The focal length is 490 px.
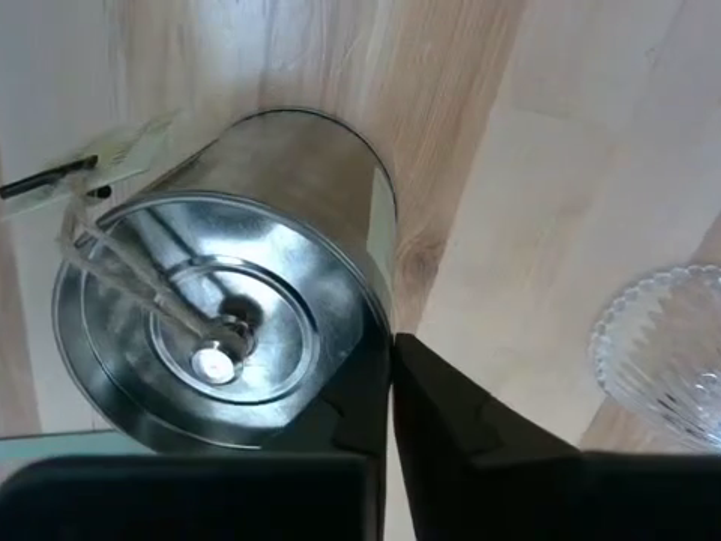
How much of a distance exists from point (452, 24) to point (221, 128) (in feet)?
0.30

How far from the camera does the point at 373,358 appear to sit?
0.09 m

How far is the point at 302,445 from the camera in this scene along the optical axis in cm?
5.9

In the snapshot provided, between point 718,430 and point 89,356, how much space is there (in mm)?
254

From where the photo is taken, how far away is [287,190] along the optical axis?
114 mm

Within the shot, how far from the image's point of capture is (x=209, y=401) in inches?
4.97

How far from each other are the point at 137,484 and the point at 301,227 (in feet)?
0.24

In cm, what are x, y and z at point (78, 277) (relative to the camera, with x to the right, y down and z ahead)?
(-6.7, 0.2, 11.3)

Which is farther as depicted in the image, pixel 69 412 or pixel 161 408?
pixel 69 412

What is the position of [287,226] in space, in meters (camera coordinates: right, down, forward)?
(-0.016, -0.009, 0.103)

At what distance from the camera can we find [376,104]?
0.582ft

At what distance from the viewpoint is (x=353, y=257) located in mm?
108

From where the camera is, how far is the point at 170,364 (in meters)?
0.12

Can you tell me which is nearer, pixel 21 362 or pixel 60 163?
pixel 60 163

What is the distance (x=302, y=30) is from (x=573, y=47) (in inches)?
3.64

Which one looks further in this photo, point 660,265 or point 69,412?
point 69,412

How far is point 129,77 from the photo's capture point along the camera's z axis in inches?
7.07

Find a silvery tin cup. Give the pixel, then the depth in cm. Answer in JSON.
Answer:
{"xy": [226, 319], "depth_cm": 11.4}
